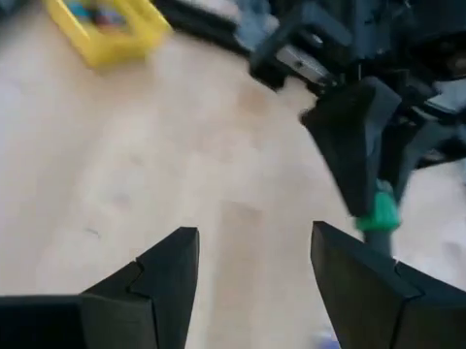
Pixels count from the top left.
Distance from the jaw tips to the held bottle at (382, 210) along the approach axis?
65 millimeters

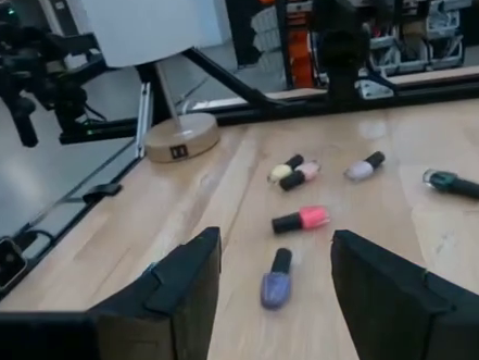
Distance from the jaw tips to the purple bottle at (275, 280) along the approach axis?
154 millimeters

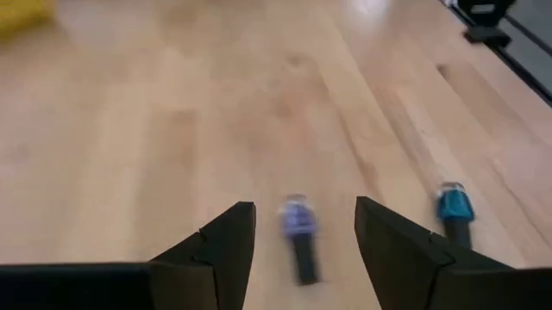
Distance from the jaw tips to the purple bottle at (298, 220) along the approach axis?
75 millimeters

